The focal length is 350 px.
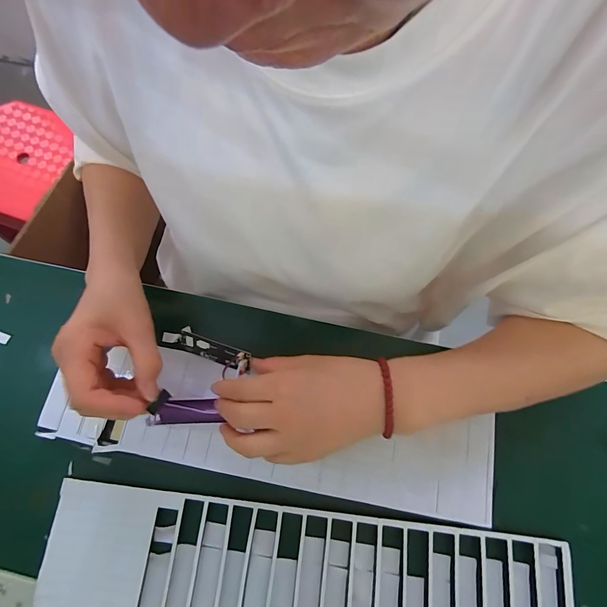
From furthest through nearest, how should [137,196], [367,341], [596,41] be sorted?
[367,341], [137,196], [596,41]

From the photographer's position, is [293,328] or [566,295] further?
[293,328]

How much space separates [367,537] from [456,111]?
34.7 cm

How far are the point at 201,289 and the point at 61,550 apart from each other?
27.8 cm

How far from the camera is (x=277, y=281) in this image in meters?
0.33

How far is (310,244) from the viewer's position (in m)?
0.28

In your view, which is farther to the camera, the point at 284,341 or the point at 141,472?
the point at 284,341

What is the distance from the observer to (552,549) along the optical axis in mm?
331

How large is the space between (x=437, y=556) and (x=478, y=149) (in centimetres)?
34.0

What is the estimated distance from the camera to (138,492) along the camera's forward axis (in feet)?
1.08

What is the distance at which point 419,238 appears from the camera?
0.851 feet

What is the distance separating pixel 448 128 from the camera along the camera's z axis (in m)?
0.20

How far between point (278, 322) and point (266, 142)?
0.41 meters

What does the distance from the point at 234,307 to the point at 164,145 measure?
368 mm

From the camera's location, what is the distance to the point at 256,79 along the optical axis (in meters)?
0.19

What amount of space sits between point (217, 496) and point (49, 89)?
40.1cm

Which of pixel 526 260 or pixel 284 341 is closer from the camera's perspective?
pixel 526 260

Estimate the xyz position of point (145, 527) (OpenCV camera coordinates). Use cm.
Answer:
(-14.9, 21.0, 31.9)

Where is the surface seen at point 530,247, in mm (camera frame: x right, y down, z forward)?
(169, -42, 274)

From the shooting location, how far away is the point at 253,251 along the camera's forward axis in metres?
0.30

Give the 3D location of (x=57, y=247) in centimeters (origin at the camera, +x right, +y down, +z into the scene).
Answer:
(-47.1, -10.7, 64.3)

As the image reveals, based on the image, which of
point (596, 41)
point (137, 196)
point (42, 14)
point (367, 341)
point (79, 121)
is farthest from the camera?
point (367, 341)

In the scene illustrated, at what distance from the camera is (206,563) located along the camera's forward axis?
12.44 inches
